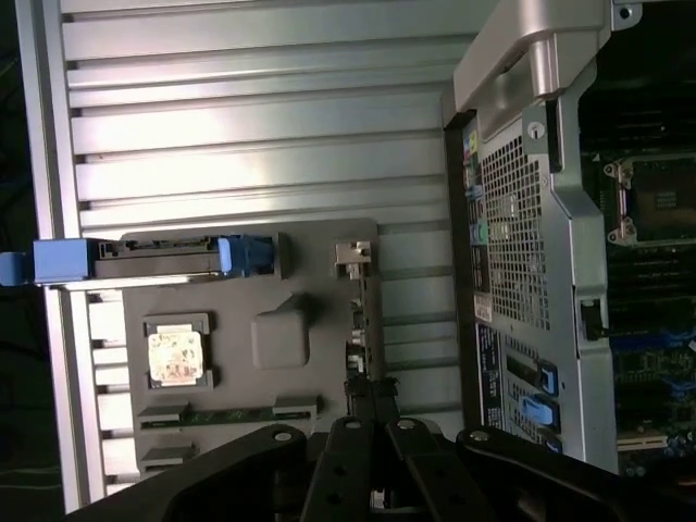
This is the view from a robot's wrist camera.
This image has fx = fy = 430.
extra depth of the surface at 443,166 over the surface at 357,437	0.27 meters
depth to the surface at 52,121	0.37 meters
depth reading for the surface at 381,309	0.37 meters
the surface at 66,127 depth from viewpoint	0.36 meters
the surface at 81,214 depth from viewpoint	0.37 meters
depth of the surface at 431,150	0.37 meters
